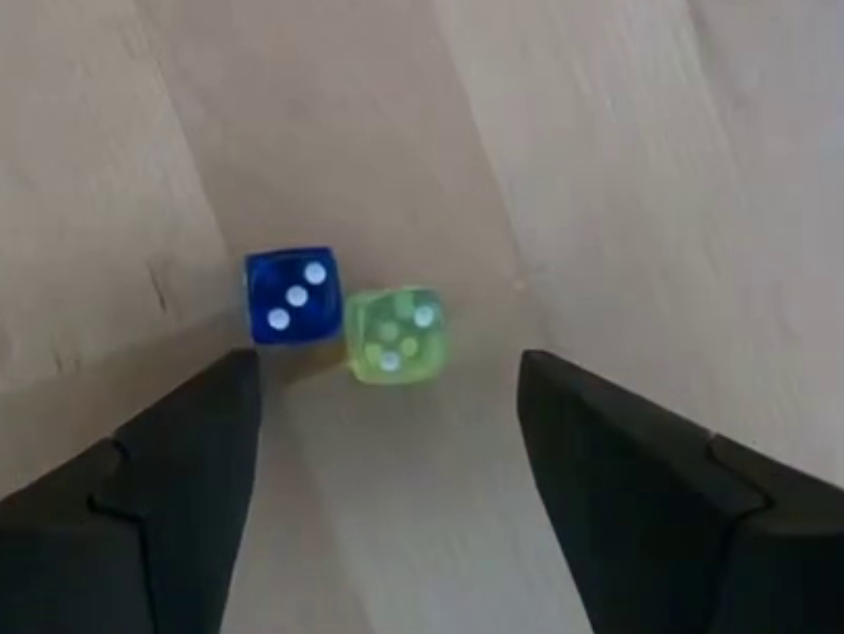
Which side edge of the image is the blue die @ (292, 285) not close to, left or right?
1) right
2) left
1)
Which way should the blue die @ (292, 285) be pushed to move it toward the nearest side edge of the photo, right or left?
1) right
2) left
2)
